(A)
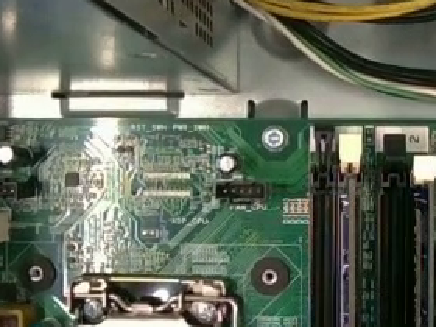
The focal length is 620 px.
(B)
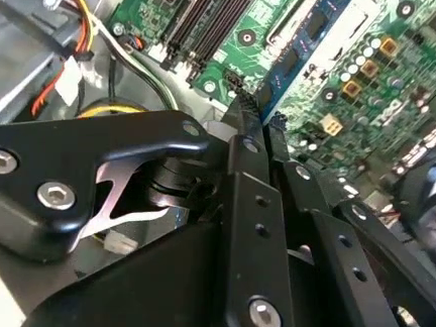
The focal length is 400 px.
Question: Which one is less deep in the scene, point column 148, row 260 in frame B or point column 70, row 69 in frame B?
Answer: I'd say point column 148, row 260 in frame B.

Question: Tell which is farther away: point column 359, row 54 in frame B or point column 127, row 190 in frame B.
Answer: Point column 359, row 54 in frame B is farther.

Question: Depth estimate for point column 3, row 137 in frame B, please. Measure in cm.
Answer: Its depth is about 7.7 centimeters.

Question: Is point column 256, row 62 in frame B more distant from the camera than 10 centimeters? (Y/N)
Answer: Y

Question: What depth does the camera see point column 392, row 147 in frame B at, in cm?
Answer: 31.6 centimeters.

